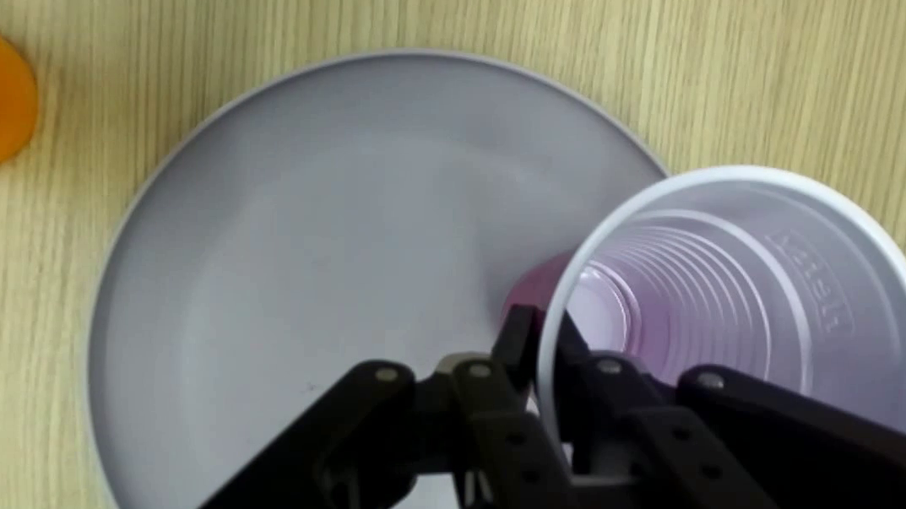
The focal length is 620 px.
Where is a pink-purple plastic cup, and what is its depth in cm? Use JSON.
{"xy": [716, 307], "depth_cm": 19.2}
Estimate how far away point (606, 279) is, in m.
0.247
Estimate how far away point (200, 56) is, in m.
0.252
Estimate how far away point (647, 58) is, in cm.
25.6
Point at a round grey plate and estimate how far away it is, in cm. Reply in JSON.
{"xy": [336, 231], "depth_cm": 25.8}
